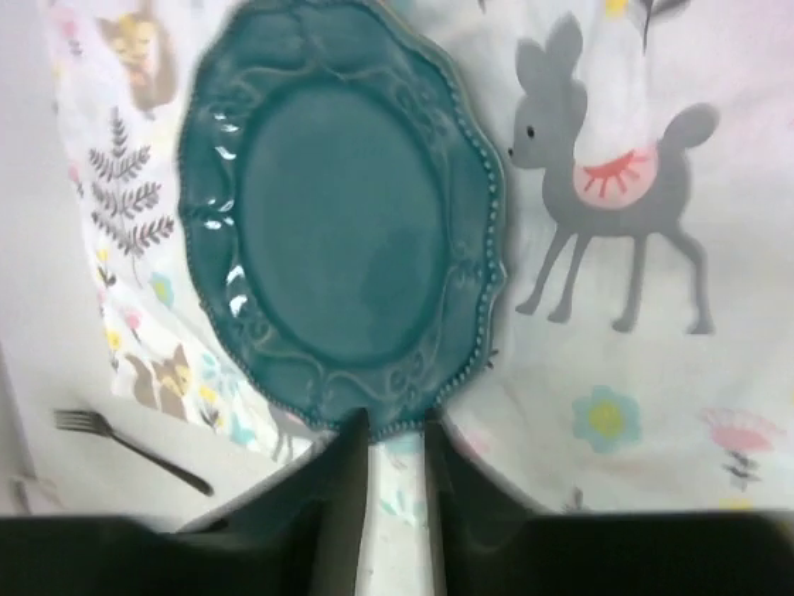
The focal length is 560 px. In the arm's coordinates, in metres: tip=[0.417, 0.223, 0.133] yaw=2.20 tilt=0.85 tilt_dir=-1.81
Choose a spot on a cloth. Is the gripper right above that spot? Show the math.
Cloth: pixel (688, 374)
Where the gripper would land: (543, 340)
Offset right in the picture ≈ 0.054 m
Offset up in the picture ≈ -0.004 m
Picture right, in the arm's axes = (cos(yaw), sin(yaw)) = (cos(2.20), sin(2.20)) = (-0.589, 0.808)
Picture up, in the arm's axes = (-sin(yaw), cos(yaw)) = (-0.808, -0.589)
Move = offset right × picture right + offset up × picture up = 0.054 × (-0.589, 0.808) + (-0.004) × (-0.808, -0.589) = (-0.029, 0.046) m
Target = tip + move = (0.417, 0.223) + (-0.029, 0.046) = (0.388, 0.269) m
Length of the move = √((-0.029)² + 0.046²) = 0.054 m
Lined up (within 0.02 m)? 0.054 ≥ 0.02, so no
